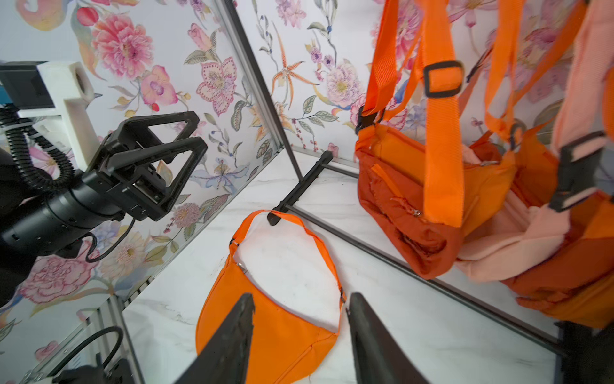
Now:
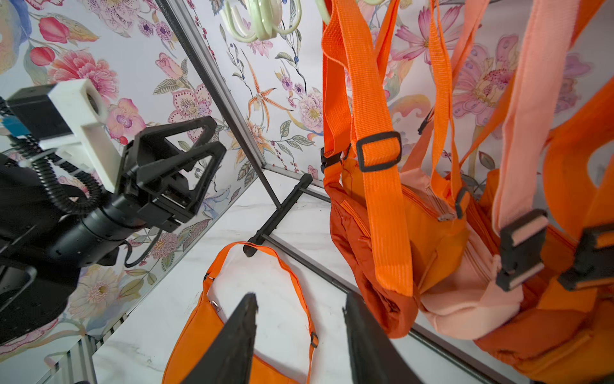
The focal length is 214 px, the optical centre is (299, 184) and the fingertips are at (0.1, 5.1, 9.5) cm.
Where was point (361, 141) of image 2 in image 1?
[428, 67]
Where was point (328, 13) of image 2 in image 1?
out of view
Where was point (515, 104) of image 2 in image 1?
[594, 12]
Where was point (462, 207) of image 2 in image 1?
[516, 139]
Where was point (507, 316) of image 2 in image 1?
[551, 249]
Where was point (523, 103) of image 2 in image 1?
[602, 11]
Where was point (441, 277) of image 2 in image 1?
[484, 218]
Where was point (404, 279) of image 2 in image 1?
[454, 210]
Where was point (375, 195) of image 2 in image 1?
[435, 124]
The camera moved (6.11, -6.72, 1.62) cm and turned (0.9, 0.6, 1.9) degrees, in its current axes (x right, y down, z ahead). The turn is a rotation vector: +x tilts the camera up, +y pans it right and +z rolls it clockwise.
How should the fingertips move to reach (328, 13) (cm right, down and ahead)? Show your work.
Same point in image 1: out of view, so can't triangulate
Estimated depth: about 18.8 cm
Right of the camera: about 2.5 cm
Down from the camera: about -14.0 cm
From the fingertips = (right, down, depth) - fingertips = (2.5, -14.0, 18.8) - (0.1, 5.1, 9.5) = (2.4, -19.1, 9.3) cm
Between the fingers? no
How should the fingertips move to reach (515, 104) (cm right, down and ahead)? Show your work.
Same point in image 1: (594, 12)
Lens distortion: small, but non-square pixels can throw off triangulation
Estimated depth: about 13.6 cm
Right of the camera: about 13.8 cm
Down from the camera: about -4.7 cm
From the fingertips = (right, down, depth) - fingertips = (13.8, -4.7, 13.6) - (0.1, 5.1, 9.5) = (13.7, -9.8, 4.1) cm
Between the fingers? no
